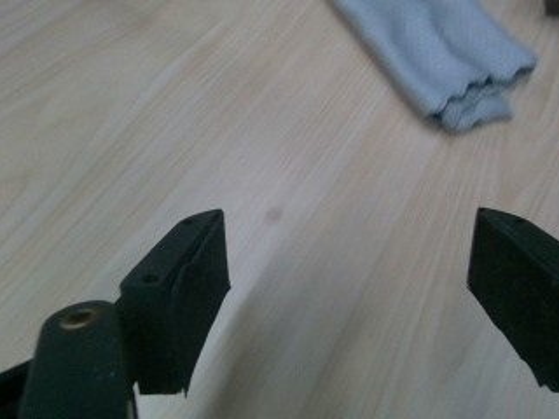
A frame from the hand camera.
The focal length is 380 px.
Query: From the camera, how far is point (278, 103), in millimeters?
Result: 173 millimeters
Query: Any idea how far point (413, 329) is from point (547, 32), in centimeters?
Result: 19.5 centimeters
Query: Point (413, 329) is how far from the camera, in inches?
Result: 5.2 inches
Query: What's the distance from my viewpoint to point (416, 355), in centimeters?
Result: 12.9 centimeters
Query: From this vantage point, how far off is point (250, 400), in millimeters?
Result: 122 millimeters
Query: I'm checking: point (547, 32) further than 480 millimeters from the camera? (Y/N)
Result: N
